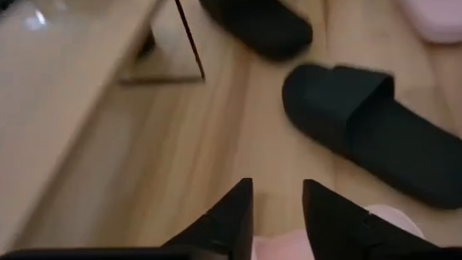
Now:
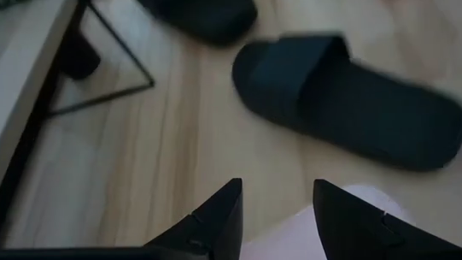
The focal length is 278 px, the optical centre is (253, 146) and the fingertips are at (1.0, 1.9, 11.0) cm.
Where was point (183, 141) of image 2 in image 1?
[224, 138]
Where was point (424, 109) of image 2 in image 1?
[454, 156]
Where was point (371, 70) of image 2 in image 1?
[412, 112]
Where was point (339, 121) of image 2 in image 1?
[377, 150]
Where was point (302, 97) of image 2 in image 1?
[349, 123]
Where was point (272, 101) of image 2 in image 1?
[321, 121]
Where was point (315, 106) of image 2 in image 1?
[358, 133]
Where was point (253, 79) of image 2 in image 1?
[306, 99]
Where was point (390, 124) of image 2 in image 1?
[422, 162]
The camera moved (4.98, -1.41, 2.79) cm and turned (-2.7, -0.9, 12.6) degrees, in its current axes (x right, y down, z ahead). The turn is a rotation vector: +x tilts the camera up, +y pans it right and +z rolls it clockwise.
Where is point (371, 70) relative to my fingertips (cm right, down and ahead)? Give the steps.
Same point in image 1: (412, 112)
Lens distortion: small
Corrected for the turn = (412, 112) rotated by (2.7, 0.9, -12.6) degrees = (406, 63)
Parallax in x = 406 - 371 = 35 px
Pixels from centre = 406 - 253 = 153 px
Depth = (focal length * move right - pixels from centre * move ahead) / parallax = (278 * 4.98 - 153 * 2.79) / 35 = (1384.44 - 426.87) / 35 = 957.57 / 35 = 27.4 cm
Right of the camera = (x - centre x) * depth / focal length = (371 - 253) * 27.4 / 278 = 11.6 cm
Down from the camera = (y - centre y) * depth / focal length = (70 - 146) * 27.4 / 278 = -7.5 cm
Offset = (right, down, depth) - fingertips = (11.6, -7.5, 27.4) - (1.0, 1.9, 11.0) = (10.6, -9.4, 16.4) cm
Would closing now pinch that exact spot? no
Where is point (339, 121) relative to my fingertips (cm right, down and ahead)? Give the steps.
Same point in image 1: (377, 150)
Lens distortion: small
Corrected for the turn = (377, 150) rotated by (2.7, 0.9, -12.6) degrees = (379, 109)
Parallax in x = 379 - 339 = 40 px
Pixels from centre = 379 - 253 = 126 px
Depth = (focal length * move right - pixels from centre * move ahead) / parallax = (278 * 4.98 - 126 * 2.79) / 40 = (1384.44 - 351.54) / 40 = 1032.9 / 40 = 25.8 cm
Right of the camera = (x - centre x) * depth / focal length = (339 - 253) * 25.8 / 278 = 8.0 cm
Down from the camera = (y - centre y) * depth / focal length = (121 - 146) * 25.8 / 278 = -2.3 cm
Offset = (right, down, depth) - fingertips = (8.0, -2.3, 25.8) - (1.0, 1.9, 11.0) = (7.0, -4.2, 14.8) cm
Would closing now pinch that exact spot? no
